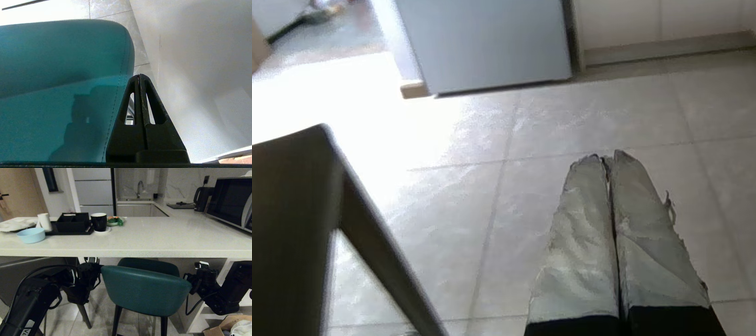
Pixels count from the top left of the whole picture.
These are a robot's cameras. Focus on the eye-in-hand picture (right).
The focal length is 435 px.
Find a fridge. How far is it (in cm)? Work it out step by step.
Pixel: (479, 14)
Edges: (403, 23), (569, 3)
Apparent size = sqrt((569 - 403)^2 + (23 - 3)^2) = 167 px
Physical size: about 66.2 cm
Depth = focal length * physical size / apparent size = 435 * 66.2 / 167 = 172.4 cm
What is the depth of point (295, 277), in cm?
31.6
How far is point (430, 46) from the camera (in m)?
1.775
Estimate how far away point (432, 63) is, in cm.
182.3
